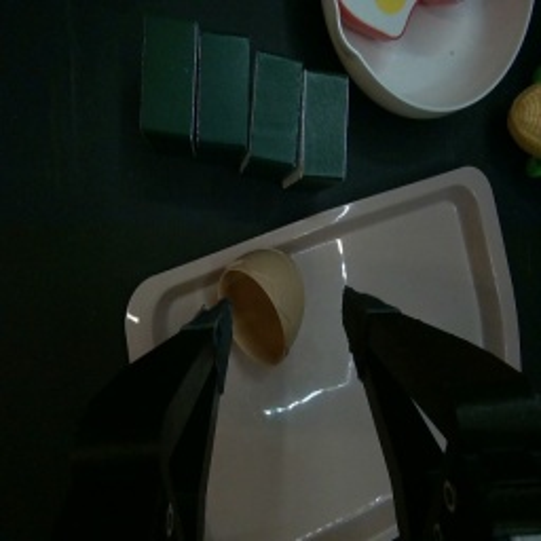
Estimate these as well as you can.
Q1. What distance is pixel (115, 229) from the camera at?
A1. about 17.8 cm

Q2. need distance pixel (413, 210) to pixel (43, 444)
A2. about 23.4 cm

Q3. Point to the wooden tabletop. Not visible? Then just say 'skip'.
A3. skip

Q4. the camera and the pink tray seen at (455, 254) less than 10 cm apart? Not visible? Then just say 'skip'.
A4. no

